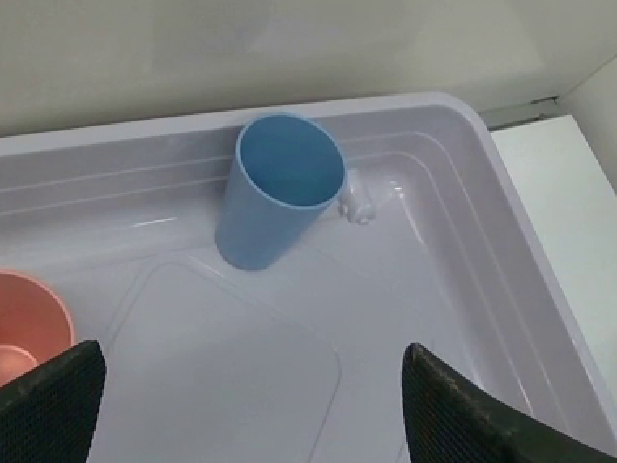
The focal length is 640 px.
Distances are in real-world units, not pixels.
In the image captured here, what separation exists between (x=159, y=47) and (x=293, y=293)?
0.818 ft

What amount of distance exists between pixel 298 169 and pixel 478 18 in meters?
0.21

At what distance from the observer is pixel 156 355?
50.7 cm

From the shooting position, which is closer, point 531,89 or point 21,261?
point 21,261

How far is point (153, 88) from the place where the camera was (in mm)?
470

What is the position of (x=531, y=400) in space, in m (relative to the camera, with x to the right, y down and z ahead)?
(0.204, 0.156, 0.583)

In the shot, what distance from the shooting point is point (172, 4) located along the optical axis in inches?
15.51

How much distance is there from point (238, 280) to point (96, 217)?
5.25 inches

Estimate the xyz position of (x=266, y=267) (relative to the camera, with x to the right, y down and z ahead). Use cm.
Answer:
(-3.9, 3.3, 57.4)

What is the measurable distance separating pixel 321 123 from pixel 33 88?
8.97 inches

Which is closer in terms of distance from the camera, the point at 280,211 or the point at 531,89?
the point at 280,211

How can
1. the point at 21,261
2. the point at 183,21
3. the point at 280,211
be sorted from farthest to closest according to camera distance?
the point at 21,261 > the point at 280,211 > the point at 183,21

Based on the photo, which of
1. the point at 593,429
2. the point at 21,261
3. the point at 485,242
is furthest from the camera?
the point at 485,242

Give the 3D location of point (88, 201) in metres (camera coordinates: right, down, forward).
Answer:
(-0.175, -0.024, 0.499)

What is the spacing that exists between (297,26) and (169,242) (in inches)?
8.23

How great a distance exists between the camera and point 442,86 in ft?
2.25

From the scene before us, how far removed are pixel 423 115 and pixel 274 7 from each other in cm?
21.0

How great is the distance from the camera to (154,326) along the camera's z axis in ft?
1.69

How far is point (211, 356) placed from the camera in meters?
0.52

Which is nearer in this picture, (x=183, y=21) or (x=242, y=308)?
(x=183, y=21)

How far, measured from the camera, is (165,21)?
40.6 cm

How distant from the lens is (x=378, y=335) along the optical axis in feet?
1.95

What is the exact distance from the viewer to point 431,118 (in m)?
0.61
